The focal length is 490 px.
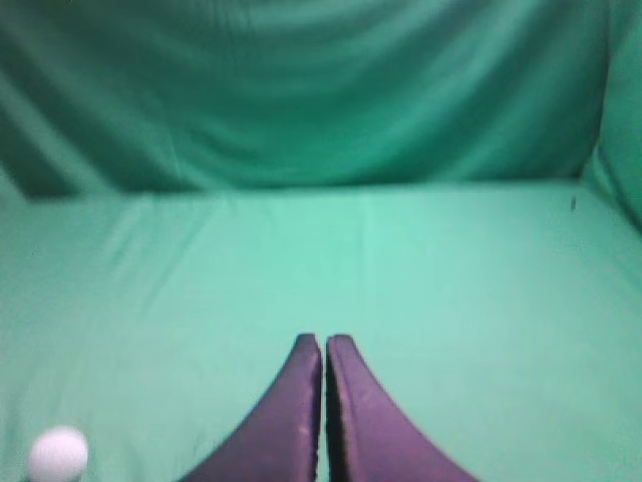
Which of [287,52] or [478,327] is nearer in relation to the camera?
[478,327]

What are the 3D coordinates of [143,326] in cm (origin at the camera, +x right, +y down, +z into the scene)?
(-18.6, 10.8, 51.4)

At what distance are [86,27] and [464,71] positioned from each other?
542 millimetres

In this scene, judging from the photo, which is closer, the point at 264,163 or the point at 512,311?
the point at 512,311

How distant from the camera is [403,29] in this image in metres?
0.649

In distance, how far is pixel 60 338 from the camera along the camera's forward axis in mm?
514

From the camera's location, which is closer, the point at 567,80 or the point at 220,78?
the point at 567,80

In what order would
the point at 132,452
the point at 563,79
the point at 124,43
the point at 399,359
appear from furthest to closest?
the point at 124,43 > the point at 563,79 > the point at 399,359 > the point at 132,452

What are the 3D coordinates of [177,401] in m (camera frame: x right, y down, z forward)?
(-0.125, 0.152, 0.422)

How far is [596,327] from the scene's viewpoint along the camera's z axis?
443mm

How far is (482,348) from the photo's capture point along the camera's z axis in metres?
0.435

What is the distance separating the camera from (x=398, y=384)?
411 millimetres

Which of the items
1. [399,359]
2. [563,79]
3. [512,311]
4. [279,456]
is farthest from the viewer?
[563,79]

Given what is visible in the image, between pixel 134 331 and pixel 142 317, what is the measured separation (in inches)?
0.85

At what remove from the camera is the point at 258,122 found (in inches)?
29.87

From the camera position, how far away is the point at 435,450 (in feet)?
0.235

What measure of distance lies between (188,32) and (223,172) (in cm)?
21.9

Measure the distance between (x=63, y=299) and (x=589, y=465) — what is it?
544 mm

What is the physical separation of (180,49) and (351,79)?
253 mm

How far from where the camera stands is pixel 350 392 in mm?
87

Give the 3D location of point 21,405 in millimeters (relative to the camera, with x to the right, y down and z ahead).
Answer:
(-266, 161, 437)

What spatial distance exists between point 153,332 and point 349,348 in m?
0.445

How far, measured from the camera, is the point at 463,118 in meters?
0.699
